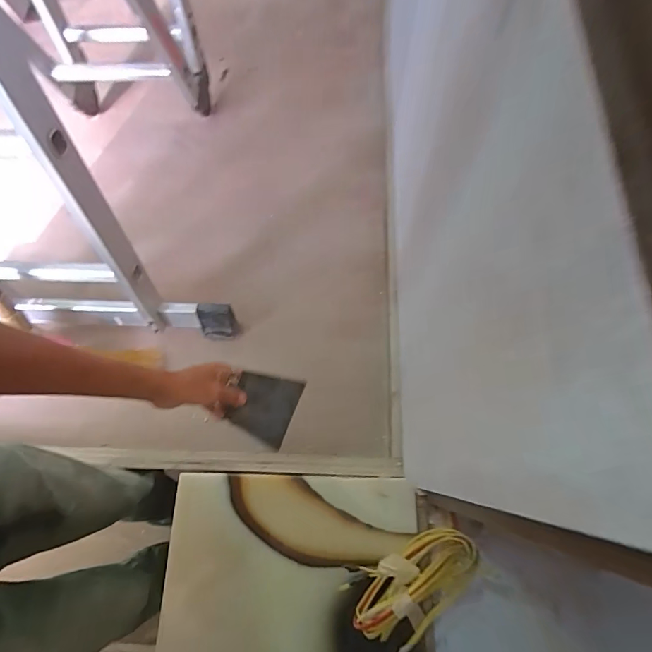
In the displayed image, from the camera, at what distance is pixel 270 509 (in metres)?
0.624

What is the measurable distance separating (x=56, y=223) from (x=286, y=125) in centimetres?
65.2

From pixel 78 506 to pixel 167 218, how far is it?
2.309ft

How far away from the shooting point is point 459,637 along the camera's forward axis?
59.9 cm

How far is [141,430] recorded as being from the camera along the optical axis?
2.911 feet

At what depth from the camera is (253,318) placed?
92.7 centimetres

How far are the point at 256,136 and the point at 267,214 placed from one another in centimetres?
23.5

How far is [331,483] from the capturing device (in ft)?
2.146

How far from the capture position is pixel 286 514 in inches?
24.46

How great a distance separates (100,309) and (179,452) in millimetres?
348

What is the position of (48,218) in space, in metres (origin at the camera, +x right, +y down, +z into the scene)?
(-0.702, -0.272, 1.033)

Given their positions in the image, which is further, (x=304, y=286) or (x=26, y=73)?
(x=304, y=286)

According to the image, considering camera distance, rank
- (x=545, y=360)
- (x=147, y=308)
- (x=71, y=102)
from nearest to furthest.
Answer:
(x=545, y=360), (x=147, y=308), (x=71, y=102)

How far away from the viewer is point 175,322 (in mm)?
888

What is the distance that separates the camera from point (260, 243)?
1.020 metres

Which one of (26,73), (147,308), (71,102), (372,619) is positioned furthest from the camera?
(71,102)

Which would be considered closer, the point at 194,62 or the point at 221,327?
the point at 221,327

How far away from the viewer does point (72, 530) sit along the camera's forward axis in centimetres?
60.3

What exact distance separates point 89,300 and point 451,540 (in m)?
0.813

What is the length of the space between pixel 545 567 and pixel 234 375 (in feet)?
1.795

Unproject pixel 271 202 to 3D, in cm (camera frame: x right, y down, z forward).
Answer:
(-14.1, -31.8, 105.4)

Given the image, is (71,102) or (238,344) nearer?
(238,344)

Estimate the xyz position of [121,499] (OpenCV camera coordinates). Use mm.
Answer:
(-331, 280, 661)
